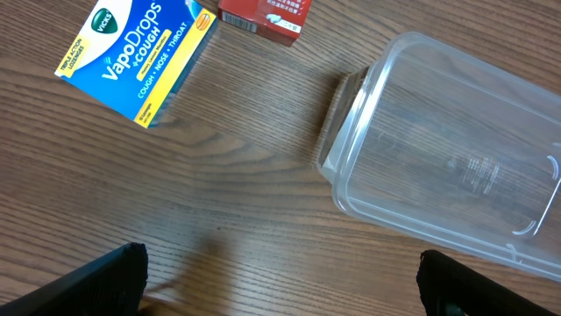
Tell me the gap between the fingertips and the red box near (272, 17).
Approx. 8.3 inches.
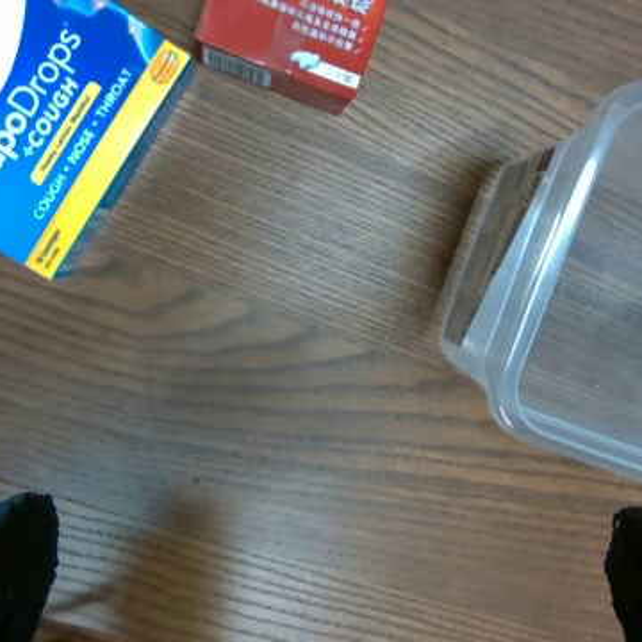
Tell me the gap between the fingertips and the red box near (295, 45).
Approx. 8.3 inches.
